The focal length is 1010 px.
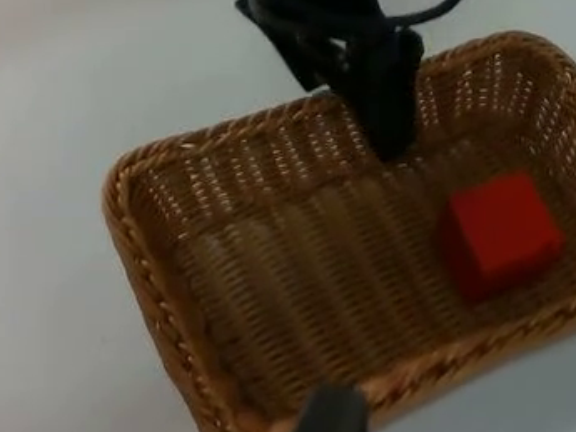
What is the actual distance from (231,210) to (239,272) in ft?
0.134

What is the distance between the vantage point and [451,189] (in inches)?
24.54

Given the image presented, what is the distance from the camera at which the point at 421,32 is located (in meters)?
0.714

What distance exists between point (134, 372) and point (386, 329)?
0.139m

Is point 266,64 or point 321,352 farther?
point 266,64

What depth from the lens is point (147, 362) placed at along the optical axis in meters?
0.565

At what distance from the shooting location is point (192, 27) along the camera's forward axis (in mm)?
706

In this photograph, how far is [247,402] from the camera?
536 mm

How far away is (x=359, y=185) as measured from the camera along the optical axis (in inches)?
24.50

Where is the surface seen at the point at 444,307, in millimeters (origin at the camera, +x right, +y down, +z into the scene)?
(89, 53, 576)

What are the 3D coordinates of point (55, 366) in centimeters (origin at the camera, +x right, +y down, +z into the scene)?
(-12.3, 8.0, 56.3)

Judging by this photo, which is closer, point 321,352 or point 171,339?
point 171,339

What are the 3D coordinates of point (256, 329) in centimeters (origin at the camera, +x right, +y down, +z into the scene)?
(-1.7, 6.2, 56.5)

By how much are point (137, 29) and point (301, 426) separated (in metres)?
0.628

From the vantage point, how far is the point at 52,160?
2.095 ft

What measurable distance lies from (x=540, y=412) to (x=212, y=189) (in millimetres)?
223

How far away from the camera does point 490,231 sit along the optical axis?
1.780ft

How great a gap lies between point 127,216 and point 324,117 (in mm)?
131

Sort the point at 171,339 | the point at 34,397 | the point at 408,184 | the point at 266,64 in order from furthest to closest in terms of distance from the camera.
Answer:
the point at 266,64 > the point at 408,184 > the point at 34,397 > the point at 171,339

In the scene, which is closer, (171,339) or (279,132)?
(171,339)

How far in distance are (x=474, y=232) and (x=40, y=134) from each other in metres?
0.282

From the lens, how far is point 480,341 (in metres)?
0.513

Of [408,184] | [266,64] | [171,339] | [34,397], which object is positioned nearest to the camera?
[171,339]
